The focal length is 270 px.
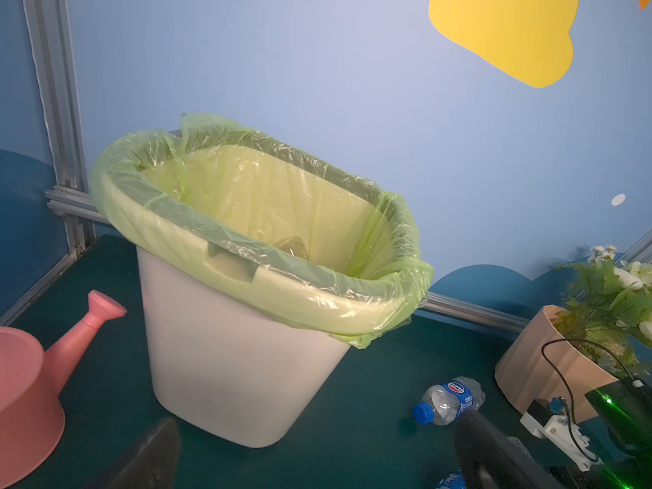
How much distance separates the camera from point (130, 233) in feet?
0.545

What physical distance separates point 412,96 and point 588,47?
0.255 meters

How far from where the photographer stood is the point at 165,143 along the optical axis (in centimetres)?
23.1

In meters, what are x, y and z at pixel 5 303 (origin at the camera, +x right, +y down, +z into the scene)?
(-0.469, 0.078, 0.370)

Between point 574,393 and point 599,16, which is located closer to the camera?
point 599,16

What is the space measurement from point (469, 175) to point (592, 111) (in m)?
0.199

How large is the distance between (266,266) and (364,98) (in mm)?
387

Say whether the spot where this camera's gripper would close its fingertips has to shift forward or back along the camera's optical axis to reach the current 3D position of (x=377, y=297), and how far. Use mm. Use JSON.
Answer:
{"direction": "forward", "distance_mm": 81}

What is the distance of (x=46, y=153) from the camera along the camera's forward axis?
1.386ft

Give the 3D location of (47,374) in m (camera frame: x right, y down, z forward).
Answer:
(-0.265, 0.114, 0.237)

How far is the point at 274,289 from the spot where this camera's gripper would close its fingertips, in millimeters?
83

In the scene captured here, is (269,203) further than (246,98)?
No

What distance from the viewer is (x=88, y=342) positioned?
28.1 centimetres

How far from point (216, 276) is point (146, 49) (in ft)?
1.327

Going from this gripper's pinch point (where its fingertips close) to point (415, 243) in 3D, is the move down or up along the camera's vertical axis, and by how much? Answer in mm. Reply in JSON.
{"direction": "up", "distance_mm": 59}

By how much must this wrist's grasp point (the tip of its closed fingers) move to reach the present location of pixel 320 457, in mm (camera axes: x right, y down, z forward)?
(-2, 219, 272)

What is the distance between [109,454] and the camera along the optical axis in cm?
27.4

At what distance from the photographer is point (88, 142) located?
44.6 centimetres

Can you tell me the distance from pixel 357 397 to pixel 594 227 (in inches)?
24.56

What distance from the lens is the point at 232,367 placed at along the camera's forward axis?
240 mm

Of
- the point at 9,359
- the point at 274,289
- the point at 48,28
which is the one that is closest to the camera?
the point at 274,289

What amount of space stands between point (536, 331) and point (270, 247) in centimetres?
61.4

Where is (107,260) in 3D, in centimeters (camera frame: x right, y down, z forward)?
(-39.5, 2.7, 47.5)

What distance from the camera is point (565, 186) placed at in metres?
0.575

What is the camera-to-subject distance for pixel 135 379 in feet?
1.125

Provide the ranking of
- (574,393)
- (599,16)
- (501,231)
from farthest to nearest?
(501,231), (574,393), (599,16)

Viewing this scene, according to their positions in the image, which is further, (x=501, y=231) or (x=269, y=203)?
(x=501, y=231)
